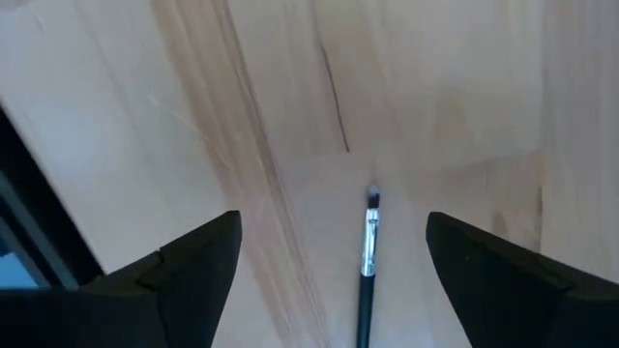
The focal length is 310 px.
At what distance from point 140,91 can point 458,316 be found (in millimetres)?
128

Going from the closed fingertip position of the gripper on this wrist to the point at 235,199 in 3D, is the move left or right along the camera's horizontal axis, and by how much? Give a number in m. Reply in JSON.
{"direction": "left", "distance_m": 0.040}

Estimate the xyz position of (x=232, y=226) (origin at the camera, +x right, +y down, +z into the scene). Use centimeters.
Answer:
(-2.3, 1.7, 9.5)

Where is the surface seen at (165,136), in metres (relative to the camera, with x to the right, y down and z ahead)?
(-0.054, -0.013, 0.120)

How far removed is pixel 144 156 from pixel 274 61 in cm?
6.4

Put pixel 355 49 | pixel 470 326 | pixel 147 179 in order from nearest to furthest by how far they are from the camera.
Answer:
pixel 470 326, pixel 355 49, pixel 147 179

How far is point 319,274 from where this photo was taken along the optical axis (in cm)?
14.1

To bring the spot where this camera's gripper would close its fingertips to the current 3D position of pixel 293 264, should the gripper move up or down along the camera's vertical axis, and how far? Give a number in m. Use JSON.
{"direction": "down", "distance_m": 0.023}

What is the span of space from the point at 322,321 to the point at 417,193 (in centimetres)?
7.9

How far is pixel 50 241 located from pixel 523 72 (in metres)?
0.20

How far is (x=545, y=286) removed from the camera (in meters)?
0.06

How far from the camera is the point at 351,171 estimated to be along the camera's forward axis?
122mm

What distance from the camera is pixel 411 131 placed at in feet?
0.38

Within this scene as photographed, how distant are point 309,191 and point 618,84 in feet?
0.37

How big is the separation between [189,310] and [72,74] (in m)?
0.10

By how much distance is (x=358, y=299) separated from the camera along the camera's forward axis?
0.15m

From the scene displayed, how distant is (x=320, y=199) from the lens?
0.13 m

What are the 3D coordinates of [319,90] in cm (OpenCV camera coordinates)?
(0.4, -2.9, 11.0)

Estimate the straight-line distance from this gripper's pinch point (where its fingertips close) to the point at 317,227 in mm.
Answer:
24

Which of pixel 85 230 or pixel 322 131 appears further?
pixel 85 230

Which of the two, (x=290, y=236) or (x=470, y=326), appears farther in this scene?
(x=290, y=236)

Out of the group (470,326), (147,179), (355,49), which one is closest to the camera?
(470,326)

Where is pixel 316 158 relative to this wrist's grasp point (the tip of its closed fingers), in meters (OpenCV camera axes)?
(-0.007, -0.024, 0.011)

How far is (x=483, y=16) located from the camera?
0.325 feet

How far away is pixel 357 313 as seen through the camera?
0.15 metres

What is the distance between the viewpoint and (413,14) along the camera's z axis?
10.0 cm

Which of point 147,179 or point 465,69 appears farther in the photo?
point 147,179
